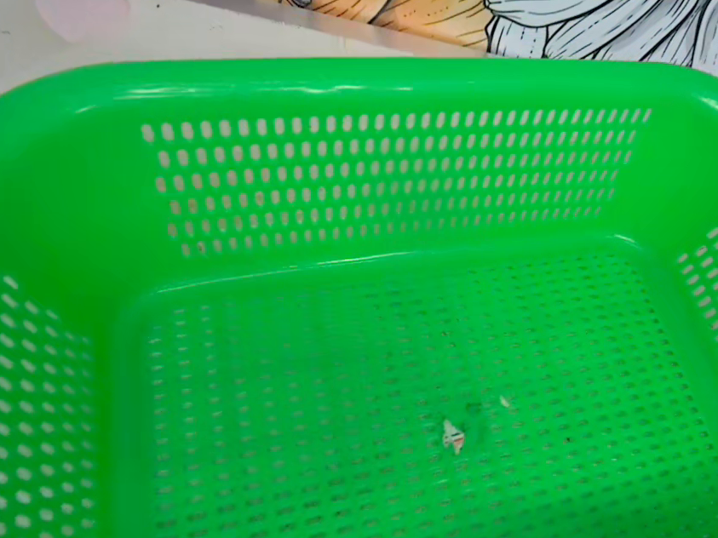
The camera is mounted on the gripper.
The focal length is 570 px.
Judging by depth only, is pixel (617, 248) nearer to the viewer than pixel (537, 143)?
Nope

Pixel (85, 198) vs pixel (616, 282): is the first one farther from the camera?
Nope

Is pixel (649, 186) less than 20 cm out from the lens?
Nope

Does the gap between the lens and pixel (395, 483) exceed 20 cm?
Yep

